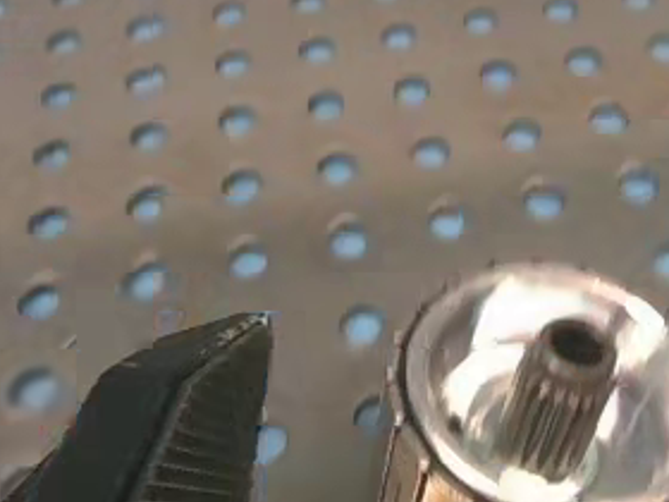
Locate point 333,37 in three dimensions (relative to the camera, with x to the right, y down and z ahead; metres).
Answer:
(0.000, -0.044, 0.194)

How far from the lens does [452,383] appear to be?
0.104 metres

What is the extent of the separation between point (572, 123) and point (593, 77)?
0.044 ft

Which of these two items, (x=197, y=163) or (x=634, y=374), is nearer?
(x=634, y=374)

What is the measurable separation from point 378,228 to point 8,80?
87 millimetres

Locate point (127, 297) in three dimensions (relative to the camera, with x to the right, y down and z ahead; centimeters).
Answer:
(-3.3, 0.8, 15.9)

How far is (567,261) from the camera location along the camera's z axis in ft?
0.500

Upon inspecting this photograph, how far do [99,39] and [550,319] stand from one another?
0.430ft

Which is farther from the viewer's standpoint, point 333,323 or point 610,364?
point 333,323

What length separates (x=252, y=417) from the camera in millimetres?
94

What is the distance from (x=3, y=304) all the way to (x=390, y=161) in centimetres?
6.9

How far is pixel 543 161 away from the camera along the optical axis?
167mm

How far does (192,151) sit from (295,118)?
20 mm

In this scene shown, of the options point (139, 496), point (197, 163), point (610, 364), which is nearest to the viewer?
point (139, 496)

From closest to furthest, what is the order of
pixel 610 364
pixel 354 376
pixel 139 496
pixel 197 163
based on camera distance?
pixel 139 496, pixel 610 364, pixel 354 376, pixel 197 163

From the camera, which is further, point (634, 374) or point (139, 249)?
point (139, 249)

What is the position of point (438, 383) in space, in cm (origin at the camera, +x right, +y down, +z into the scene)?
(1.2, 1.5, 10.4)

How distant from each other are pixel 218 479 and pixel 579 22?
0.139 m

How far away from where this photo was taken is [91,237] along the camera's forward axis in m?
0.168

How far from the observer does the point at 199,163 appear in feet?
0.577

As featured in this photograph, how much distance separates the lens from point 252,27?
199mm

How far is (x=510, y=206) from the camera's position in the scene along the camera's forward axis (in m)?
0.161

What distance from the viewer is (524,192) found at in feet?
0.534
